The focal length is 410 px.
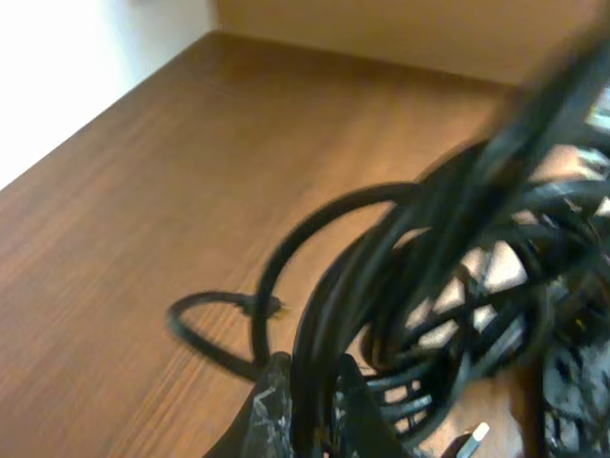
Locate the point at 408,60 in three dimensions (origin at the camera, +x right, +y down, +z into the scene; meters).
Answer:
(0.221, -0.359, 0.870)

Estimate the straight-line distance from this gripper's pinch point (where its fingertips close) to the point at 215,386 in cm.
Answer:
35.5

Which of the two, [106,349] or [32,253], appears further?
[32,253]

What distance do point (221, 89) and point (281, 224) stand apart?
0.380 m

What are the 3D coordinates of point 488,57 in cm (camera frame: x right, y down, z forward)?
(36.7, -34.2, 80.7)

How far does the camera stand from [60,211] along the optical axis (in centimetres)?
58.4

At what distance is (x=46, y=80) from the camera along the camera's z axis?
63.6cm

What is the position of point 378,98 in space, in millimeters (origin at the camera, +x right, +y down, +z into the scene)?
(140, -248, 782)

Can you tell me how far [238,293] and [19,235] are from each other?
0.312m

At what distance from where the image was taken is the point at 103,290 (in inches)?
19.44

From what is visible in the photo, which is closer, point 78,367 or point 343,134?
point 78,367

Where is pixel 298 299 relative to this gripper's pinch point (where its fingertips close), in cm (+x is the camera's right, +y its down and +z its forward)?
(-1.0, 4.8, 38.5)

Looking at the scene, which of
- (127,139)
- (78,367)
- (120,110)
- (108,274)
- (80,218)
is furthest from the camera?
(120,110)

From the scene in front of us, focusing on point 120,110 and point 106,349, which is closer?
point 106,349

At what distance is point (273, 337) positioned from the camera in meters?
0.449

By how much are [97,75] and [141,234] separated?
35.0cm

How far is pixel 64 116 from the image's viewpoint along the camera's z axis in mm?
680

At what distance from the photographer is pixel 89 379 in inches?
16.59

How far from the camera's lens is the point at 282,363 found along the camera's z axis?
0.085 metres

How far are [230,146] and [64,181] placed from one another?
0.253m

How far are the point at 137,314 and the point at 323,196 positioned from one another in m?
0.288

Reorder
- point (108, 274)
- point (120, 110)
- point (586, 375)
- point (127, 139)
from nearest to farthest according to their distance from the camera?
point (586, 375)
point (108, 274)
point (127, 139)
point (120, 110)

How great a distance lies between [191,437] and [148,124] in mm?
536

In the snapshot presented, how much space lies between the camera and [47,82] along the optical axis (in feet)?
2.097

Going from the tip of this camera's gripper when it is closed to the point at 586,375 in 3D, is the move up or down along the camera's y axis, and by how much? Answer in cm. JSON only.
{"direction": "down", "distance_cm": 10.7}

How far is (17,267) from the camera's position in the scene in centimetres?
51.7

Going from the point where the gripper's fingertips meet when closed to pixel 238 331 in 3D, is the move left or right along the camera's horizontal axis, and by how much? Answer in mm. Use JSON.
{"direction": "left", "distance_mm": 75}
